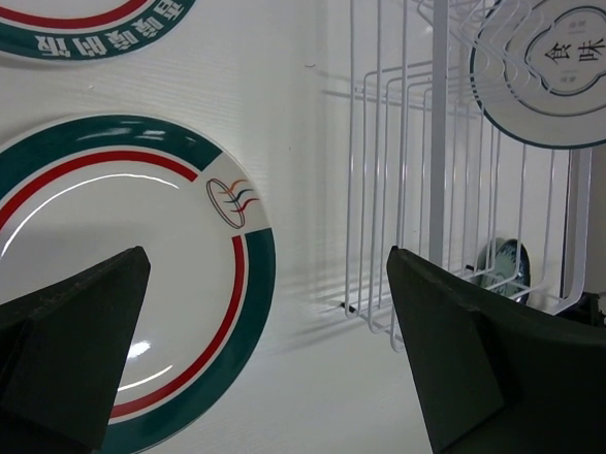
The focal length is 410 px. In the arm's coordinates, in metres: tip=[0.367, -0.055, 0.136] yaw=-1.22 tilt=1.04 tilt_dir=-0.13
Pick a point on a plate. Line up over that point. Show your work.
Plate: pixel (84, 190)
Going straight down, the gripper lands at: (144, 237)
Error right in the picture ≈ -0.036 m
Error up in the picture ≈ 0.028 m
Picture right, in the arm's axes = (cos(yaw), sin(yaw)) = (cos(-1.22), sin(-1.22)) = (0.344, -0.939)
Picture up, in the arm's axes = (-sin(yaw), cos(yaw)) = (0.939, 0.344)
Move = error right × picture right + error up × picture up = -0.036 × (0.344, -0.939) + 0.028 × (0.939, 0.344) = (0.014, 0.043) m
Target = tip + move = (0.367, -0.055) + (0.014, 0.043) = (0.381, -0.012) m
Distance to move = √(0.014² + 0.043²) = 0.045 m
Lined up before the move (within 0.02 m)? 0.045 ≥ 0.02, so no
